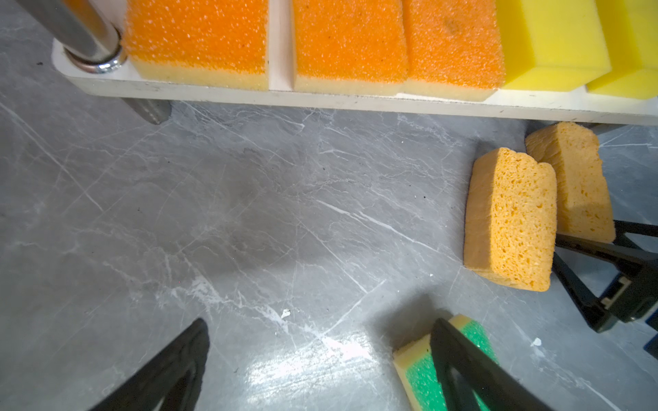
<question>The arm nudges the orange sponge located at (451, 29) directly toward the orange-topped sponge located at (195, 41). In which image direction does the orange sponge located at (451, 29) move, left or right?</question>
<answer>Left</answer>
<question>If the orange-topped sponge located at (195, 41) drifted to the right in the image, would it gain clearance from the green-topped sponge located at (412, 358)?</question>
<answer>No</answer>
